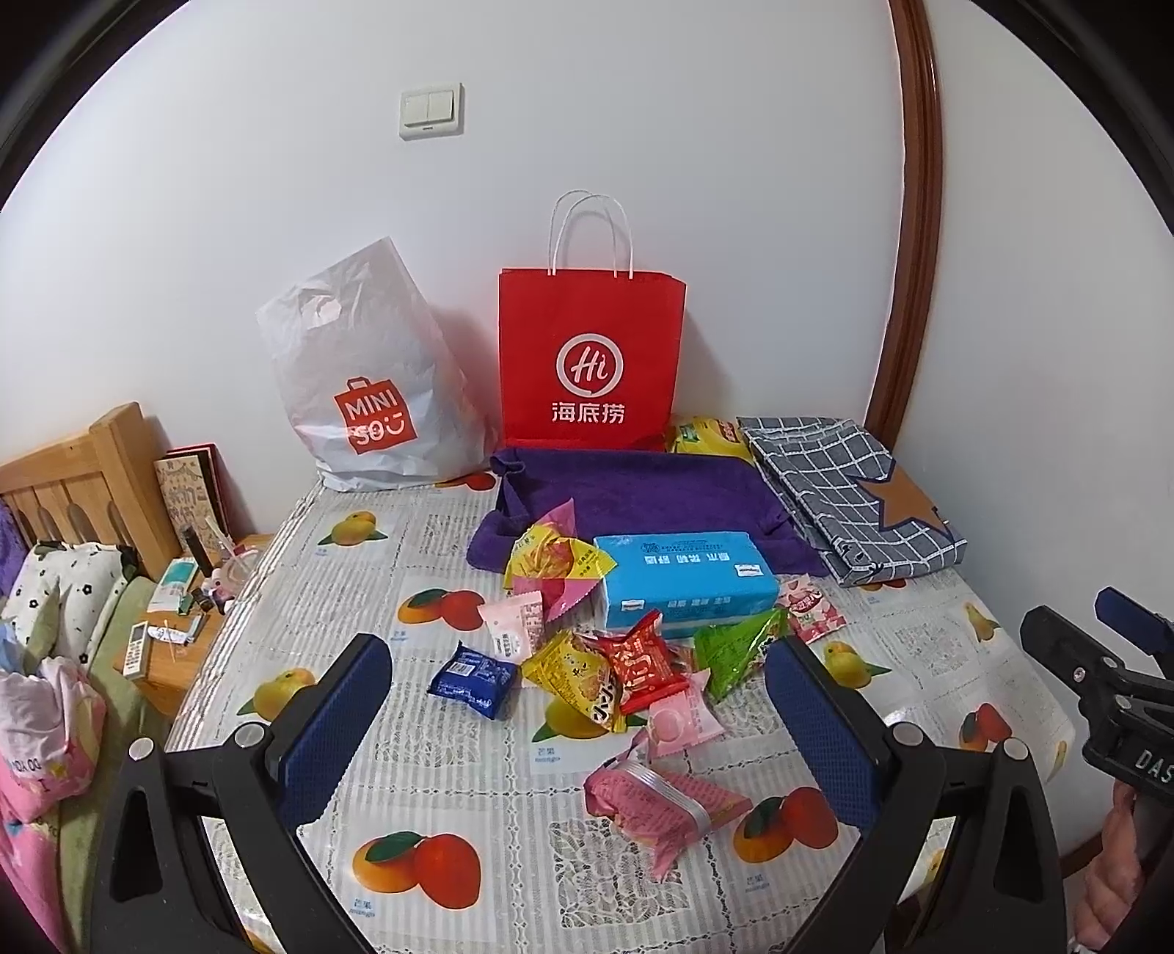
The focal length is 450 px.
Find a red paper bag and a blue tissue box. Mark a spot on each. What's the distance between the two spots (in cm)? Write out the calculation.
Red paper bag: at (588, 346), depth ≈ 53.1 cm
Blue tissue box: at (698, 577), depth ≈ 36.3 cm
Difference in the image plane ≈ 27.2 cm
Depth difference = 53.1 - 36.3 = 16.8 cm
Total distance = sqrt(difference in the image plane^2 + depth difference^2) = sqrt(27.2^2 + 16.8^2) = 32.0 cm
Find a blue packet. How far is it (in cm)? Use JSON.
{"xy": [470, 677], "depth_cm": 31.5}
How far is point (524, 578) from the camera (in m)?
0.372
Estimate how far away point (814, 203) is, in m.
0.518
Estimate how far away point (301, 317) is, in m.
0.403
